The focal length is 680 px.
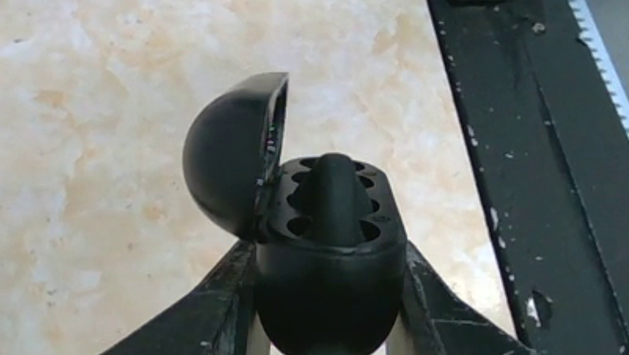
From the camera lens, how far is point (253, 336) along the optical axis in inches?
4.23

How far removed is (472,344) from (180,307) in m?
0.043

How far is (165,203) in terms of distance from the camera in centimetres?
42.1

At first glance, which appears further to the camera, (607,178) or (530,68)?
(530,68)

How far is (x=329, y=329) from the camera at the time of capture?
3.99 inches

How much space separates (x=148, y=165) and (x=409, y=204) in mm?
169

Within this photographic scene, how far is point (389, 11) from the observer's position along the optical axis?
20.75 inches

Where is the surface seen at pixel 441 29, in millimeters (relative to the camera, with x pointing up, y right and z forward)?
(114, 98, 521)

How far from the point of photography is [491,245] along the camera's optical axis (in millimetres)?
428

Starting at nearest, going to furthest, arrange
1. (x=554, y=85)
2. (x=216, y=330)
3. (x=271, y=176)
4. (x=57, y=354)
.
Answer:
1. (x=216, y=330)
2. (x=271, y=176)
3. (x=57, y=354)
4. (x=554, y=85)

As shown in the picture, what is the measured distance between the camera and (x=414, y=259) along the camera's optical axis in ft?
0.410

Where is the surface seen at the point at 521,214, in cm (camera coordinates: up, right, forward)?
(-2.4, 13.5, 44.1)

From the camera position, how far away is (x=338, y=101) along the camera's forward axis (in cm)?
47.6

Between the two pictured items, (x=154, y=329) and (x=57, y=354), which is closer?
(x=154, y=329)

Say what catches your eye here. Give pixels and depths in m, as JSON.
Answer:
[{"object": "lid", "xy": [233, 151], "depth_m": 0.103}, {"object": "black charging case", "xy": [327, 241], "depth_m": 0.101}]

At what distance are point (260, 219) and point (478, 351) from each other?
3.9 cm

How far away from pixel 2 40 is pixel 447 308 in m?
0.458

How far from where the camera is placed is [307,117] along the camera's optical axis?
0.466m
